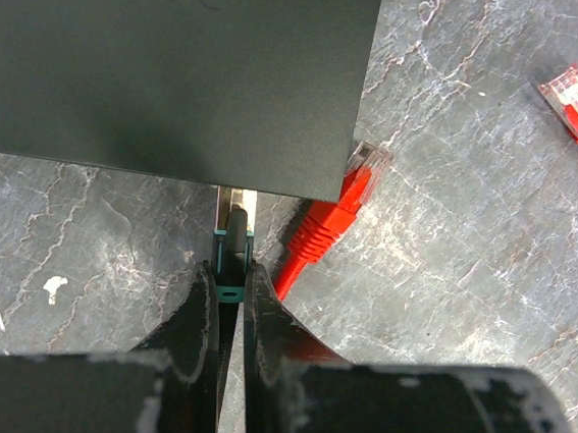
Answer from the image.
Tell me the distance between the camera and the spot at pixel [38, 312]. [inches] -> Around 5.6 in.
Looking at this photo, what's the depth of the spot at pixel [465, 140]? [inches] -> Roughly 6.2 in.
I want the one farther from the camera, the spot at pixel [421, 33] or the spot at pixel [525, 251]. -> The spot at pixel [525, 251] is the more distant one.
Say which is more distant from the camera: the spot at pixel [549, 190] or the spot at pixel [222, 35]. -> The farther one is the spot at pixel [549, 190].
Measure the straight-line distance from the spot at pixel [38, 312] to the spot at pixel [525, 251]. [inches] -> I get 6.9 in.
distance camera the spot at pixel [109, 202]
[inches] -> It's 5.5 in away.
